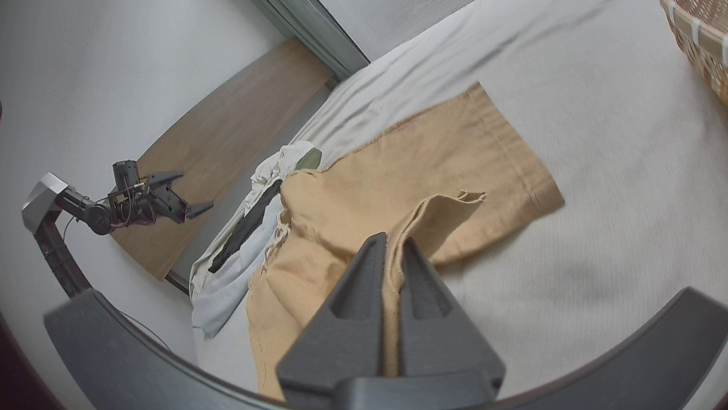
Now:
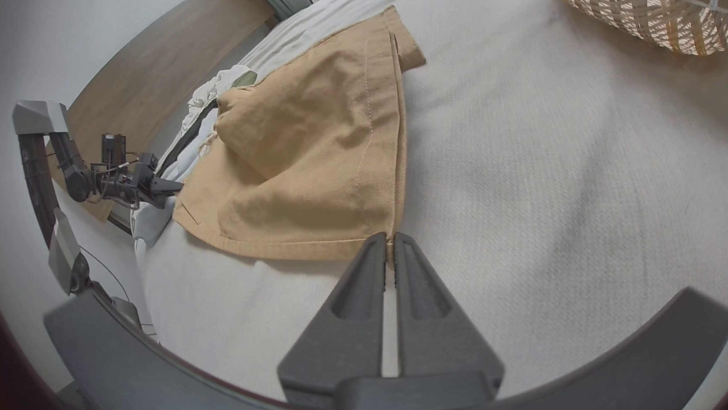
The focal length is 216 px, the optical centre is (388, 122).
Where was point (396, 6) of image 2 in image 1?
[482, 83]
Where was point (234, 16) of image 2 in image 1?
[293, 81]
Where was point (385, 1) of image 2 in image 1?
[463, 73]
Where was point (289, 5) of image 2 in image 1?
[346, 65]
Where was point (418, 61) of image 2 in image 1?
[555, 204]
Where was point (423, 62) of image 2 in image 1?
[561, 204]
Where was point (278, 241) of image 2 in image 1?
out of view
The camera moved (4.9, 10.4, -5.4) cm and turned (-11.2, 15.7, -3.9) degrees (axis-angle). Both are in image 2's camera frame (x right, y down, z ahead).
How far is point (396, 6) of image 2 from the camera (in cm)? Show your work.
Same point in image 1: (482, 83)
Lens distortion: too large to triangulate
Estimated depth ≈ 39.7 cm
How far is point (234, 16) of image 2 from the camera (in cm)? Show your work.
Same point in image 1: (293, 81)
Lens distortion: too large to triangulate
Estimated depth ≈ 103.8 cm
